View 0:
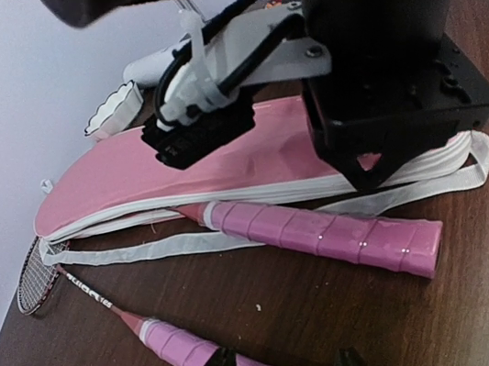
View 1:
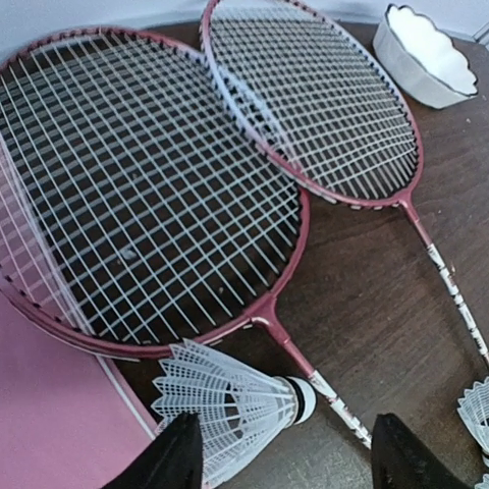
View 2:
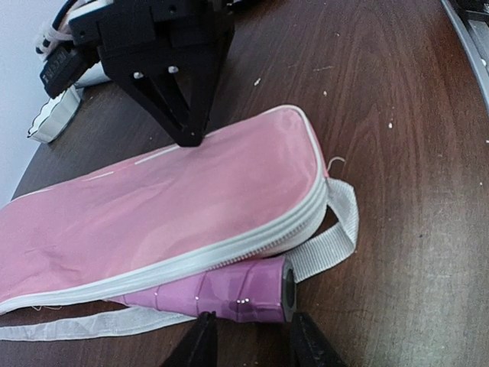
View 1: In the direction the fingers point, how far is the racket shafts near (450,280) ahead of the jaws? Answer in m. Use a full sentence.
The gripper's remaining advance to be level with the racket shafts near (450,280) is 0.157 m.
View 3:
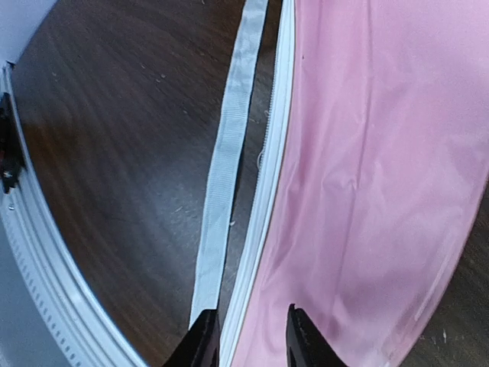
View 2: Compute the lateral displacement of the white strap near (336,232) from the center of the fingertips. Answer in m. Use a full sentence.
The lateral offset of the white strap near (336,232) from the gripper fingertips is 0.042 m to the right.
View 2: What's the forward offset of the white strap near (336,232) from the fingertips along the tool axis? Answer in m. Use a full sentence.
For the fingertips to be even with the white strap near (336,232), the arm must advance 0.043 m.
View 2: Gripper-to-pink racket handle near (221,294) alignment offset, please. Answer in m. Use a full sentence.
The horizontal and vertical correction to target the pink racket handle near (221,294) is 0.014 m to the left and 0.001 m up.
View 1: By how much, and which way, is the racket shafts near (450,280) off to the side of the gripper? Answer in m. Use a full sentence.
The sideways correction needed to align the end effector with the racket shafts near (450,280) is 0.129 m to the right.
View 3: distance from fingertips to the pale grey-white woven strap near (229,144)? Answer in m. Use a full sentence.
Measured from the fingertips, the pale grey-white woven strap near (229,144) is 0.113 m away.
